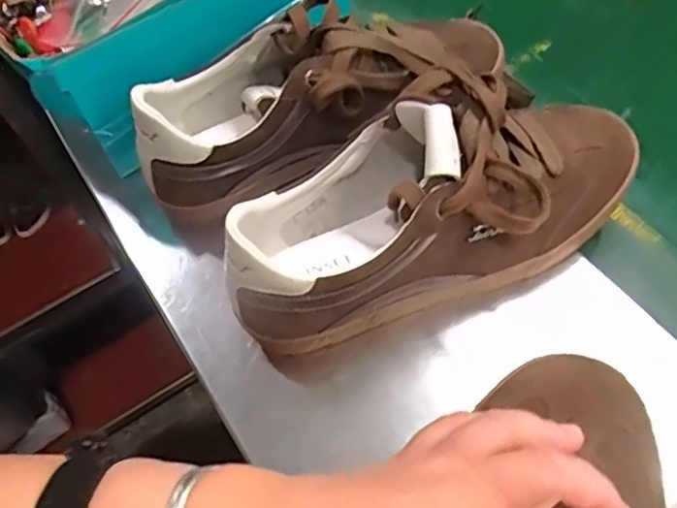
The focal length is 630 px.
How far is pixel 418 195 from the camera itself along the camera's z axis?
314mm

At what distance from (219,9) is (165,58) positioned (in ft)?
0.16

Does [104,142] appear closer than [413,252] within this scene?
No

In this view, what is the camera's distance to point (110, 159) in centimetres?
44.5

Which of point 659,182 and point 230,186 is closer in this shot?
point 230,186

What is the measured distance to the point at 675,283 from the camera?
405mm

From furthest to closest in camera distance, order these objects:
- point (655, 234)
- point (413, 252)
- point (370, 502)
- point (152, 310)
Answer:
point (152, 310), point (655, 234), point (413, 252), point (370, 502)

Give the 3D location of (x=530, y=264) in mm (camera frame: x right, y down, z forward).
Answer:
(112, 6, 365)

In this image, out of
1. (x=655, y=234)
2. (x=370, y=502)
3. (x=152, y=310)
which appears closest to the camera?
(x=370, y=502)

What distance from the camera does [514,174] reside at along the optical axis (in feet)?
1.08

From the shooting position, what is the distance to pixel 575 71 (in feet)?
1.66

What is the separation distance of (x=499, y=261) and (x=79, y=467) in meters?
0.24

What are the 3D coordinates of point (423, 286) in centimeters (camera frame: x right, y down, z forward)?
(4.8, 1.8, 35.3)

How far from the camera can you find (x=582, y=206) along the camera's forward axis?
36.5 centimetres

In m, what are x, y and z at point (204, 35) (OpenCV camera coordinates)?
(-0.089, -0.145, 0.414)

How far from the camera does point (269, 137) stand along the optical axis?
15.05 inches

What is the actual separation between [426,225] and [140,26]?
21.5 cm

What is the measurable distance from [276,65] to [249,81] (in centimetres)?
2.2

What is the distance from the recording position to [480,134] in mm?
325

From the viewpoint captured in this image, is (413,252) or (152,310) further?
(152,310)

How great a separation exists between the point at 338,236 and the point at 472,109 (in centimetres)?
11.5

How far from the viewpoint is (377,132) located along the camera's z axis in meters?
0.35
